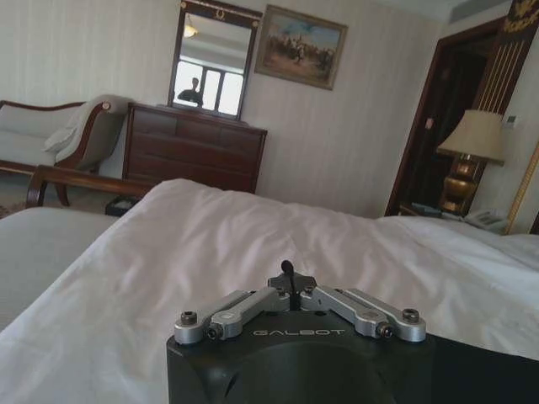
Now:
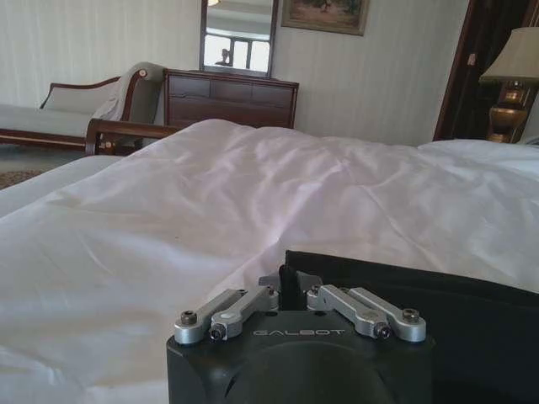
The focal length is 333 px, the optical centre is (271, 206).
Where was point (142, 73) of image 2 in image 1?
[105, 106]
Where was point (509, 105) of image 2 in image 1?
[461, 177]
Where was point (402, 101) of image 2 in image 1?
[365, 155]
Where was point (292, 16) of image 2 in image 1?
[266, 64]
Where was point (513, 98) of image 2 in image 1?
[465, 171]
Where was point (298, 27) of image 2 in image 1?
[271, 75]
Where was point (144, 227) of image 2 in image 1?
out of view
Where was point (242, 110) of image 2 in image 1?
[207, 151]
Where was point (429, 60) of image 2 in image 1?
[391, 119]
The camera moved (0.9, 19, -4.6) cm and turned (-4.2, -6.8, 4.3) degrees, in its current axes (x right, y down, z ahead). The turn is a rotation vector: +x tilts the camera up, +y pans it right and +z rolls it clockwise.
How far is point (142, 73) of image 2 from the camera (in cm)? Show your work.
In image 1: (105, 106)
Lens distortion: small
Without the rotation = (105, 106) rotated by (4.2, 6.8, -4.3) degrees = (141, 96)
Shift in y = 96 − 73 = 23 px
Pixels from centre = 96 − 206 = -110 px
Depth = (focal length × move down − pixels from centre × move ahead) / shift = (333 × 19 − (-110) × (-4.6)) / 23 = (6327 − 506) / 23 = 5821 / 23 = 253.1 cm
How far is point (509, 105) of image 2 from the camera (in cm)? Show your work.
In image 1: (461, 177)
Lens distortion: small
Without the rotation = (461, 177) rotated by (4.2, 6.8, -4.3) degrees = (516, 132)
Shift in y = 132 − 105 = 27 px
Pixels from centre = 132 − 206 = -74 px
Depth = (focal length × move down − pixels from centre × move ahead) / shift = (333 × 19 − (-74) × (-4.6)) / 27 = (6327 − 340.4) / 27 = 5986.6 / 27 = 221.7 cm
